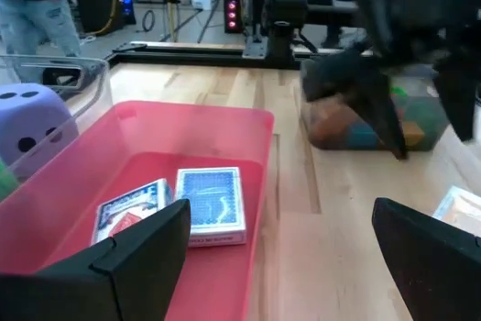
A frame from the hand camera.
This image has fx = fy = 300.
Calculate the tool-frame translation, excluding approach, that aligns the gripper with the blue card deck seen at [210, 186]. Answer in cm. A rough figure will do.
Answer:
left 6 cm / down 7 cm
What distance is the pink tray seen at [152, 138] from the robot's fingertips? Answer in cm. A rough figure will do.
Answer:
around 30 cm
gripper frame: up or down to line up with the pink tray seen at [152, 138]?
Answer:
down
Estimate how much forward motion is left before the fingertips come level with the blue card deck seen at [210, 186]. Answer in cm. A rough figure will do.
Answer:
around 18 cm
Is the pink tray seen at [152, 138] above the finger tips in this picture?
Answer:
yes
